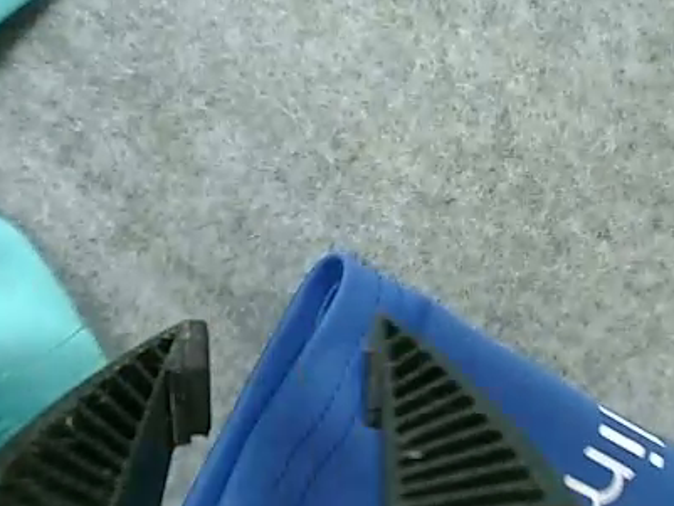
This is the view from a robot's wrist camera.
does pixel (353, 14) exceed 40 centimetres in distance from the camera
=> No.
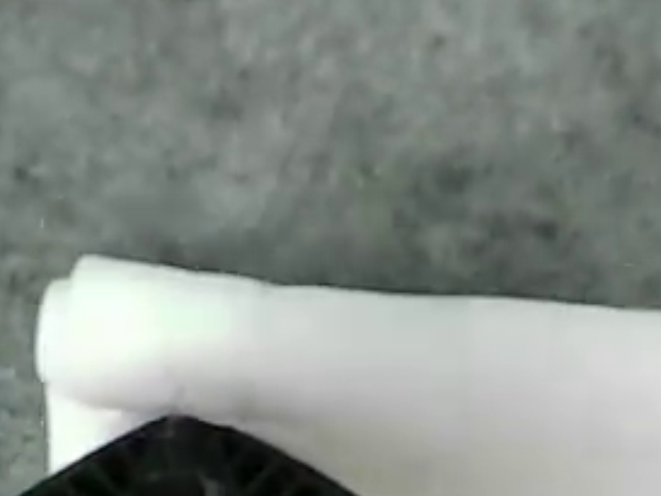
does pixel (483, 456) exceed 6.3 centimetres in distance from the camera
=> Yes.
